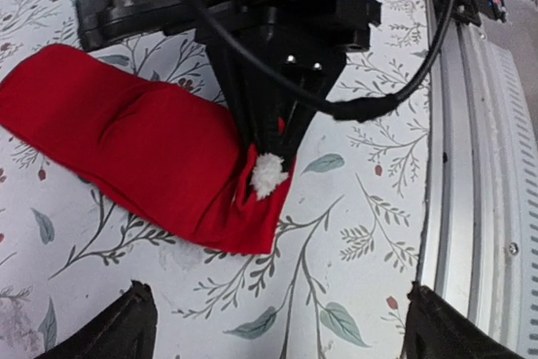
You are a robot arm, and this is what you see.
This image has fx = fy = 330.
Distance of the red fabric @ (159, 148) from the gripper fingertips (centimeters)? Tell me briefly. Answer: Estimated at 12.5 cm.
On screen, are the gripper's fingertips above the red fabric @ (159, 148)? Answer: No.
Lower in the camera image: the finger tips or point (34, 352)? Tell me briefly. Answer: Point (34, 352) is lower in the camera image.
